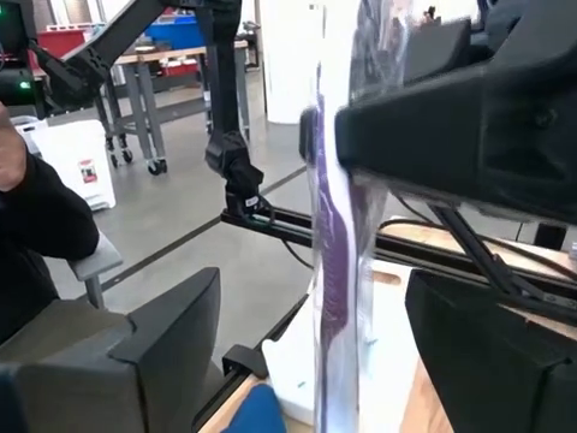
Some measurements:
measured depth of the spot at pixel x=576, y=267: 56.5 cm.
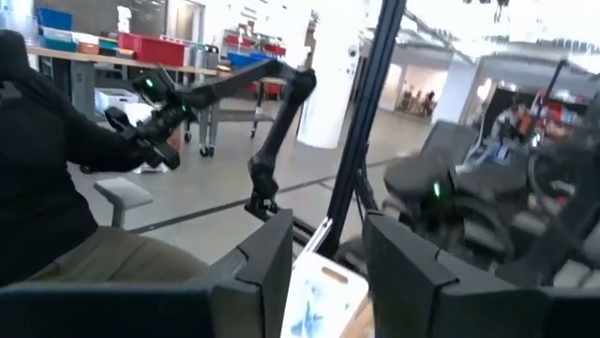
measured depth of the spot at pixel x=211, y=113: 337.4 cm.
